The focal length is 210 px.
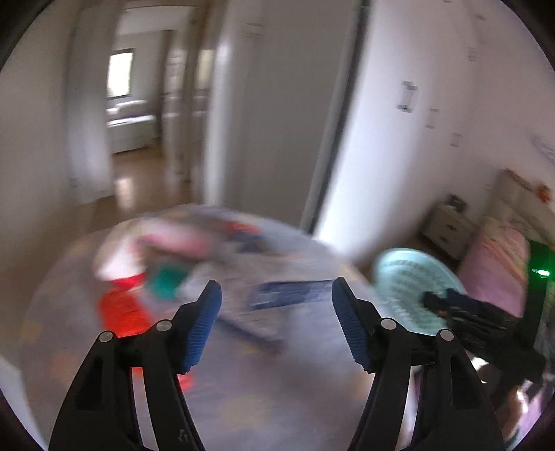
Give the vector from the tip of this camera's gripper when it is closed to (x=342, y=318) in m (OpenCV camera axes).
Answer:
(0.031, 0.008, -0.037)

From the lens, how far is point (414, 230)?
176.9cm

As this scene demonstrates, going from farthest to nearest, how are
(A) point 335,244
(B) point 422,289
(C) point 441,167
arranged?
(C) point 441,167 → (A) point 335,244 → (B) point 422,289

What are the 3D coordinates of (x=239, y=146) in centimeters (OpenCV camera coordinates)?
(-19.6, -42.5, 102.4)

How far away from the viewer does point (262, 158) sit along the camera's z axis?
90.3 centimetres

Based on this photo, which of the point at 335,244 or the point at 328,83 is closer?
the point at 328,83

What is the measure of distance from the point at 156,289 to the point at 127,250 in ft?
0.225

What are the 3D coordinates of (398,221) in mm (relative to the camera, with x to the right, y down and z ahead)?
(828, -58, 1301)

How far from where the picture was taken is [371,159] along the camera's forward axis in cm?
69.8

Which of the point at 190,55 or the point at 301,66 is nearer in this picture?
the point at 301,66

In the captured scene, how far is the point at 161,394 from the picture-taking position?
0.042 m

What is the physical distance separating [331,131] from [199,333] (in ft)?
1.998

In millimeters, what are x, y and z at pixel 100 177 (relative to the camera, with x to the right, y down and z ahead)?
(-1824, -535, 1578)

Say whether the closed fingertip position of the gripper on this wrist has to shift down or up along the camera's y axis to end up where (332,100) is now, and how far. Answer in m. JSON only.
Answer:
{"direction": "up", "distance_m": 0.401}

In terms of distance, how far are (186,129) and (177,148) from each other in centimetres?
47.9

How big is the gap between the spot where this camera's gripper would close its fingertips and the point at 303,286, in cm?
13.7

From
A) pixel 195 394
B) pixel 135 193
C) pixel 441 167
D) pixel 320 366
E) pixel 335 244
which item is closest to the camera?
pixel 195 394

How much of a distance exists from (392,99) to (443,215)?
1629 mm

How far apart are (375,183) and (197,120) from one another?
92.8 centimetres

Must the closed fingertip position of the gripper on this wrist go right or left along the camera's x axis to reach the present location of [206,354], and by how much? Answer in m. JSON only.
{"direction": "left", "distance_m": 0.083}

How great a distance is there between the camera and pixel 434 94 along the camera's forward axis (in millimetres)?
710

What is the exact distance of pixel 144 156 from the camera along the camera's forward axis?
2679 millimetres

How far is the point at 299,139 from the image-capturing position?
0.673 metres

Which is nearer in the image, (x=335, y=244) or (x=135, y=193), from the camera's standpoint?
(x=335, y=244)

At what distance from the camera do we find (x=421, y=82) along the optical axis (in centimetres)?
60.0

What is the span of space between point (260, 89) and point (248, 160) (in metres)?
0.360

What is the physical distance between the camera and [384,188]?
2.940ft
